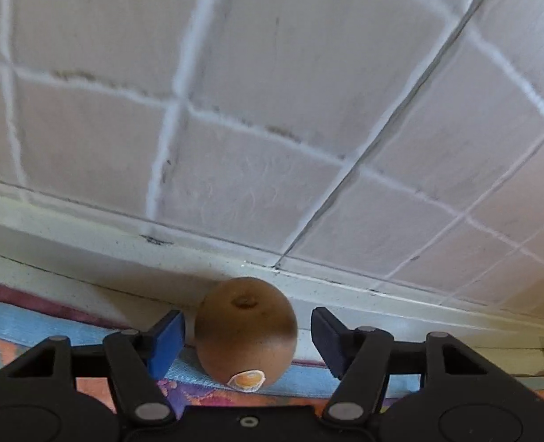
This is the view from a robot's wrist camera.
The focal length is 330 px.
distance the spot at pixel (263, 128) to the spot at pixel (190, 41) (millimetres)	43
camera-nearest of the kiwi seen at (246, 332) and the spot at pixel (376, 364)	spot at pixel (376, 364)
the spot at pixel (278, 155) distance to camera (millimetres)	134
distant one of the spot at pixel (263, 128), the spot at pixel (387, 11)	spot at pixel (263, 128)
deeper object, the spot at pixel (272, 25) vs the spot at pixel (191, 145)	spot at pixel (191, 145)
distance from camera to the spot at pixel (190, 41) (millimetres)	95
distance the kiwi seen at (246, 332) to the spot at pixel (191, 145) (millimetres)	85
